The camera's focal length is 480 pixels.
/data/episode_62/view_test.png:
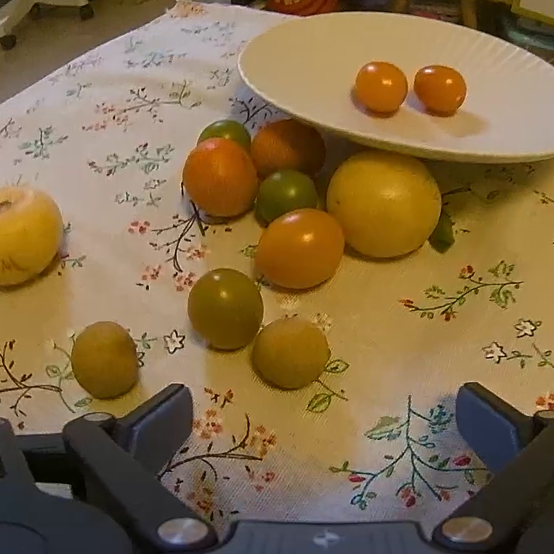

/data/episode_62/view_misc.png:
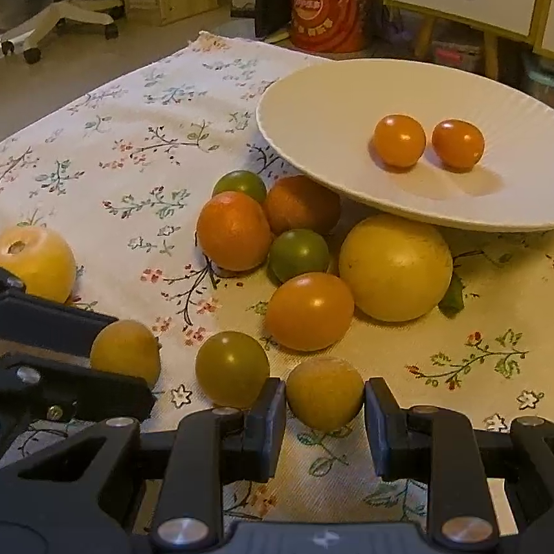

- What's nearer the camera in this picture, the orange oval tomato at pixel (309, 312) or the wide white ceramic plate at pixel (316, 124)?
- the orange oval tomato
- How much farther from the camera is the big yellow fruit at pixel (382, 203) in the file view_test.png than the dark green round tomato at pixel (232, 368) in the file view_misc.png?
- 2.7 cm
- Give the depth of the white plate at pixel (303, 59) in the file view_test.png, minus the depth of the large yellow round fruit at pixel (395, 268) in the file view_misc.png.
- 9.0 cm
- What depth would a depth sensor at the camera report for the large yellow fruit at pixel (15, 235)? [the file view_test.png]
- around 17.9 cm
